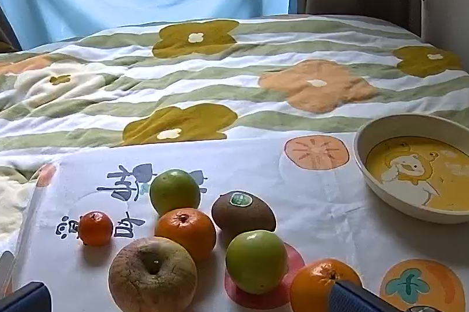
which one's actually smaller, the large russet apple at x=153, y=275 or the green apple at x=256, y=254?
green apple
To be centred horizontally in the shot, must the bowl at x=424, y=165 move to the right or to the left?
left
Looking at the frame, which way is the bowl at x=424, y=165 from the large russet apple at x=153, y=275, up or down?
up
